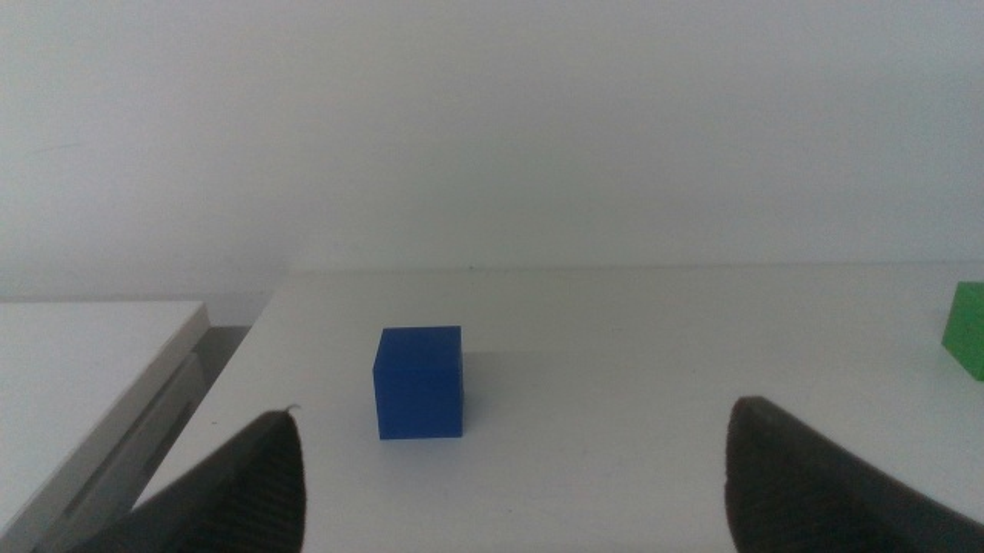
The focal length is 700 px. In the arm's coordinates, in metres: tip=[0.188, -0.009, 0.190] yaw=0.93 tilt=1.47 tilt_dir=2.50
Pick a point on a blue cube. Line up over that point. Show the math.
Blue cube: at (418, 381)
Where the gripper would land: below the picture
Offset right in the picture ≈ -0.043 m
Offset up in the picture ≈ 0.244 m
Picture right, in the arm's axes = (cos(yaw), sin(yaw)) = (cos(0.93), sin(0.93)) = (0.598, 0.802)
Picture up, in the arm's axes = (-sin(yaw), cos(yaw)) = (-0.802, 0.598)
Move = offset right × picture right + offset up × picture up = -0.043 × (0.598, 0.802) + 0.244 × (-0.802, 0.598) = (-0.221, 0.111) m
Goal = tip + move = (0.188, -0.009) + (-0.221, 0.111) = (-0.033, 0.102) m
Distance to move = √((-0.221)² + 0.111²) = 0.247 m
Lined up already (within 0.02 m)? 0.247 ≥ 0.02, so no
